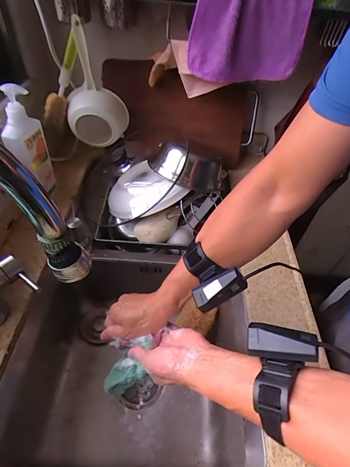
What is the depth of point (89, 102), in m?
0.597
